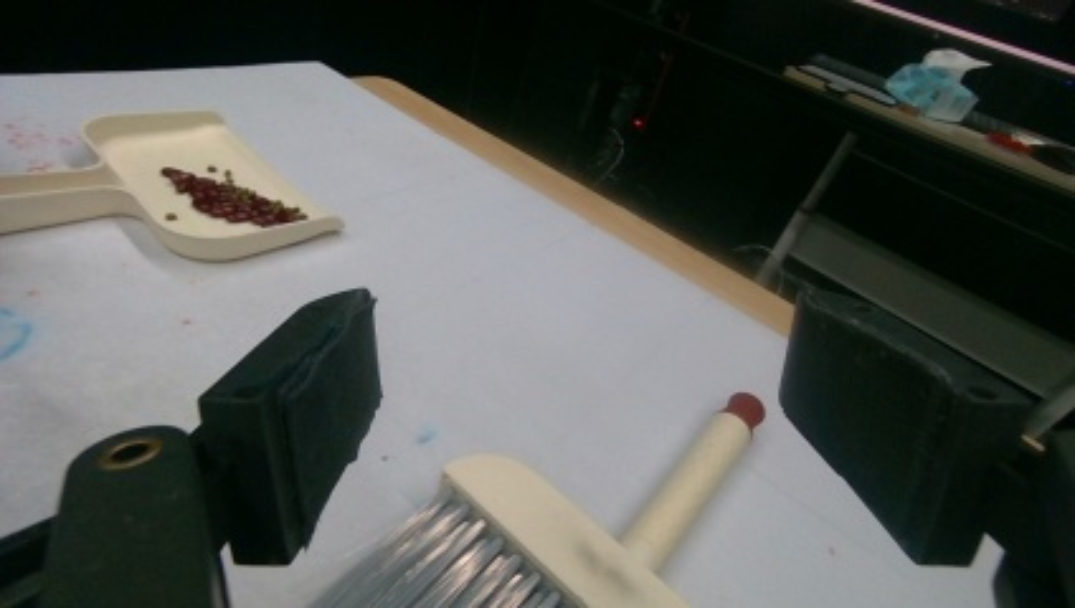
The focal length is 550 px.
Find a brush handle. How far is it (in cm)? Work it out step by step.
Location: (650, 538)
Edge pixels: (678, 465), (713, 491)
Span in the image = √((713 − 678)² + (491 − 465)²) = 44 px
Real span ≈ 2.0 cm
Distance = focal length × real span / span in the image = 550 × 2.0 / 44 = 25.0 cm
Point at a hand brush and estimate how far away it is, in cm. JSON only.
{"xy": [503, 545], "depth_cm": 21.2}
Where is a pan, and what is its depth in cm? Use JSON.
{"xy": [183, 143], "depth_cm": 41.8}
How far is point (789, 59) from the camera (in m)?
1.67
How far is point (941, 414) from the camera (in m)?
0.07
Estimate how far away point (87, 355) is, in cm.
25.1
